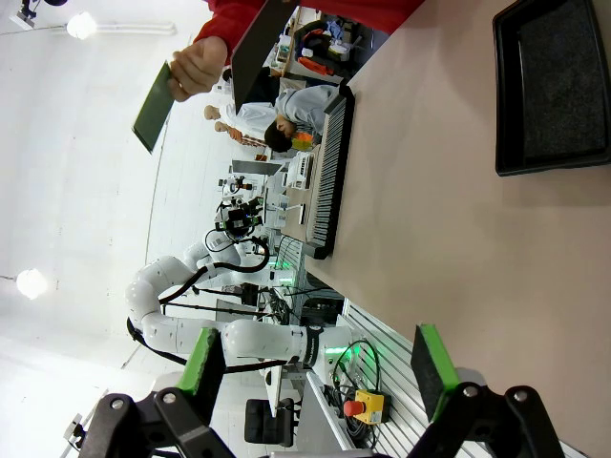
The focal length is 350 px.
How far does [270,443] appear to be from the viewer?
2.809 metres

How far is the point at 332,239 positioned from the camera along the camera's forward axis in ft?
2.935

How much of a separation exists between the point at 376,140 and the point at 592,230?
54.0cm

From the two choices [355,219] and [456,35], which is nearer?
[456,35]

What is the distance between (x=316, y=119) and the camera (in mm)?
2429

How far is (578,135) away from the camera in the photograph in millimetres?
207

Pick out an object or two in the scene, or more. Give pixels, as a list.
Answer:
- PCB [153, 105]

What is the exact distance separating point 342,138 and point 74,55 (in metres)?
5.725

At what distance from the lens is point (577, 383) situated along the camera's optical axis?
0.619ft

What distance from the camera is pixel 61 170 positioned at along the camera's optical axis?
170.17 inches

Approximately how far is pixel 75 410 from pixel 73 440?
3.397m

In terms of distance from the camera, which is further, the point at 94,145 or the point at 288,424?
the point at 94,145

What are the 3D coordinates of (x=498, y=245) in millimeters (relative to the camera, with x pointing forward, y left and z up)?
(316, -197, -8)

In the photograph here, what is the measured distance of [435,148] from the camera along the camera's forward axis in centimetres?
46.2

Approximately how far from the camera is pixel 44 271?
14.438 feet

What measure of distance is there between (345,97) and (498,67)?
0.630 metres

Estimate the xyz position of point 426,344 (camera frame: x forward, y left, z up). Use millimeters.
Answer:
(114, -43, -38)
